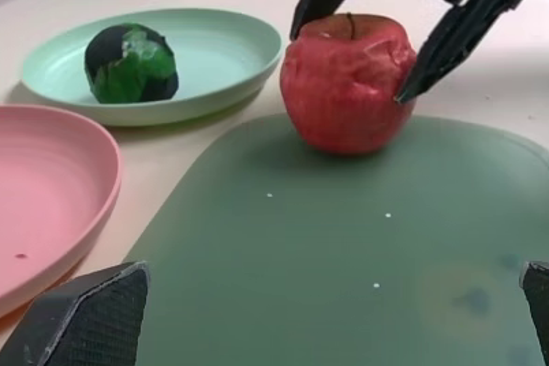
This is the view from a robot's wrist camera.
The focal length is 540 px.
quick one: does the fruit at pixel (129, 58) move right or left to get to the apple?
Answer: Right.
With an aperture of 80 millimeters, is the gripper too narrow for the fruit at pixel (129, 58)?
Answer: No.
